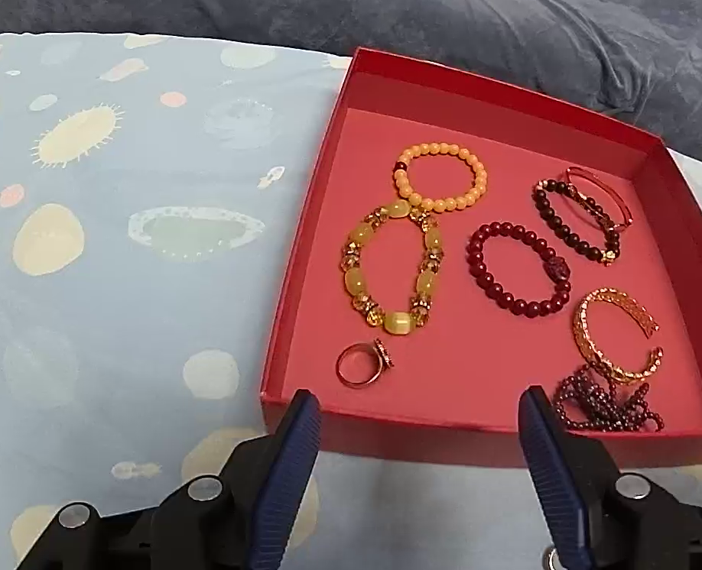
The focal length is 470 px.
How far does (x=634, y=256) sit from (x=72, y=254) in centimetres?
33.9

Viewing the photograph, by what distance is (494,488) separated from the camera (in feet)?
0.58

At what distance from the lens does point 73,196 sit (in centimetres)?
23.6

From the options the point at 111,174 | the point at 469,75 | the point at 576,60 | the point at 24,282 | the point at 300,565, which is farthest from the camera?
the point at 576,60

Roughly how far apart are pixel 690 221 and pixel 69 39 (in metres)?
0.54

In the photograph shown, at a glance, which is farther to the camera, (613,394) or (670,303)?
(670,303)

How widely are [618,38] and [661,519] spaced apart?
95.9cm

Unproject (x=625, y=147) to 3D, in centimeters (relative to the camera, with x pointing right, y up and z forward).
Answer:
(20.6, 10.6, 30.3)

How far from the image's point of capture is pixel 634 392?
0.670 feet

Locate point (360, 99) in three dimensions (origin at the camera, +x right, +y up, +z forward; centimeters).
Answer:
(0.4, 12.9, 31.1)

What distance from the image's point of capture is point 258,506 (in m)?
0.08

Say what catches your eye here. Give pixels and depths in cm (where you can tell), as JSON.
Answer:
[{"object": "orange bead bracelet", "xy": [440, 202]}, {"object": "ring", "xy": [384, 354]}, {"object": "dark red bead bracelet", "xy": [476, 266]}, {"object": "gold open cuff", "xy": [586, 339], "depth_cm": 22.0}]

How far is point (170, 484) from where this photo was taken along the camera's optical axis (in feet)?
0.53

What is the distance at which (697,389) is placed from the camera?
0.704 feet

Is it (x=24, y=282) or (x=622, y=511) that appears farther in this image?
(x=24, y=282)

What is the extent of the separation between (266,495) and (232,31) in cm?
78.9

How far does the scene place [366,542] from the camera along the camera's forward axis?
15.9 centimetres

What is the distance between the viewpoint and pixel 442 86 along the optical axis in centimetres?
29.4
